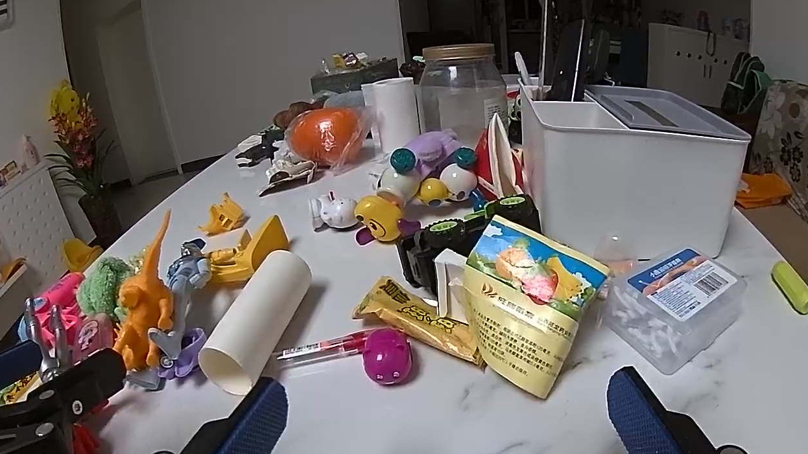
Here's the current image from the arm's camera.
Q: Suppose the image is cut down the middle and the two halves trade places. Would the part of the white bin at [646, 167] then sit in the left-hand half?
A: yes
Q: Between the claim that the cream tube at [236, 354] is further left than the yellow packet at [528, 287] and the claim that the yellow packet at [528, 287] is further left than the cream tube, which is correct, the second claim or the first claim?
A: the first claim
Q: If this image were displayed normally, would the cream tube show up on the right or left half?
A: left
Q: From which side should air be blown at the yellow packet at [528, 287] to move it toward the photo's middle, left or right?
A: right
